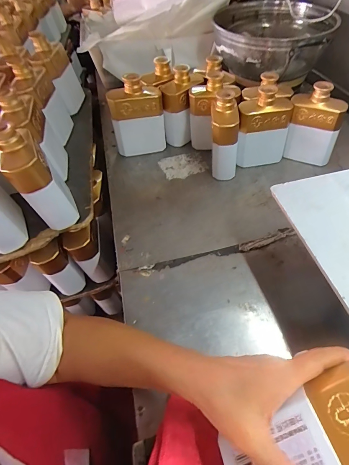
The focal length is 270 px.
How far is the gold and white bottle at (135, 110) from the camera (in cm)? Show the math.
Edges: (128, 73), (145, 154)
Physical span ≈ 19.2 cm
Span in the image = sqrt((145 - 128)^2 + (154 - 73)^2) = 83 px
Depth = focal length * physical span / span in the image = 270 * 19.2 / 83 = 62.5 cm
